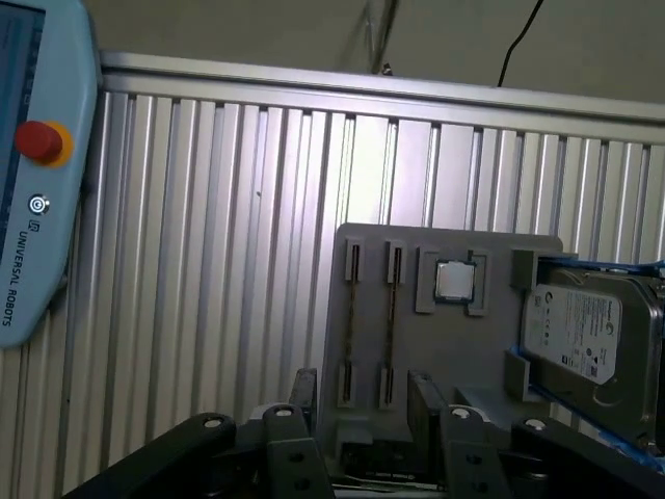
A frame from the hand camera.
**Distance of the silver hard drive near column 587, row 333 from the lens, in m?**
0.279

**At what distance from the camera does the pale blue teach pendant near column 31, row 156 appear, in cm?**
31.2

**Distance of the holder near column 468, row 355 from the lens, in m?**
0.372

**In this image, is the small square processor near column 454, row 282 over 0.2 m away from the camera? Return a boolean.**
True

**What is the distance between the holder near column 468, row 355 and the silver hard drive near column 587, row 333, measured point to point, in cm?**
11.3

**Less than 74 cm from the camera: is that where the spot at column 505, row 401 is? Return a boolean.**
True

